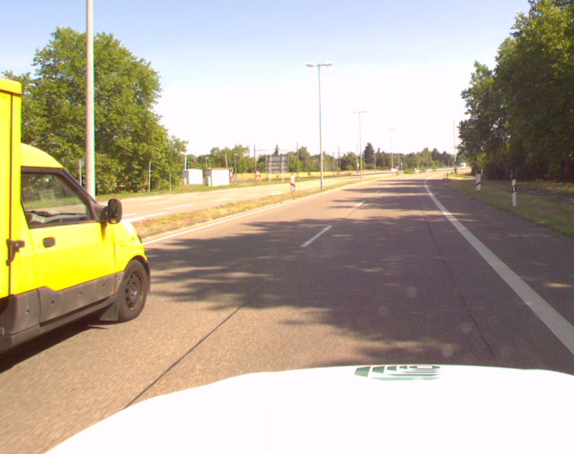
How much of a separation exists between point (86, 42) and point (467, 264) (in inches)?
381

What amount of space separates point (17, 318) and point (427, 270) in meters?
5.32

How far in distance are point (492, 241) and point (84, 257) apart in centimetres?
800

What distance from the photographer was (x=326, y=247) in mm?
10688

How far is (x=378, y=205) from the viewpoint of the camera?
888 inches

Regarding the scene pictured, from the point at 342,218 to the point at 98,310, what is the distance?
12070 millimetres

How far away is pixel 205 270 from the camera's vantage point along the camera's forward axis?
29.7ft

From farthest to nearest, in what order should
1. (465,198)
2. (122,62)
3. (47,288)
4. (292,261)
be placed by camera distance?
(122,62)
(465,198)
(292,261)
(47,288)

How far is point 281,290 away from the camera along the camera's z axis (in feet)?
23.3

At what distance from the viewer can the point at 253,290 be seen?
23.8 feet

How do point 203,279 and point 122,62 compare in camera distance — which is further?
point 122,62

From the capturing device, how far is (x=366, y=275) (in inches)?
303

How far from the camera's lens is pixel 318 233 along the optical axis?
515 inches

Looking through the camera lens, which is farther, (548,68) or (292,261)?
(548,68)

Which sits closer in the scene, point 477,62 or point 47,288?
point 47,288

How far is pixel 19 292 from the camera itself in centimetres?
440

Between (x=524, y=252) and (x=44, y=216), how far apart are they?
7531 mm

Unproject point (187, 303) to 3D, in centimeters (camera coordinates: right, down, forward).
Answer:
(-108, 86, 678)

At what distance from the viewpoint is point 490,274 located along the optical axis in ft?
23.9

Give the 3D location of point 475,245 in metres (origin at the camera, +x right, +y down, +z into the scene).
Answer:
(3.77, 0.38, 10.00)

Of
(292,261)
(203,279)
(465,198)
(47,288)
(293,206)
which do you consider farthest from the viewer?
(465,198)

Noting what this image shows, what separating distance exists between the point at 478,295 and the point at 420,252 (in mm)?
3371

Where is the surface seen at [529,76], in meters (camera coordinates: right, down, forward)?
(15.37, -9.23, 30.26)
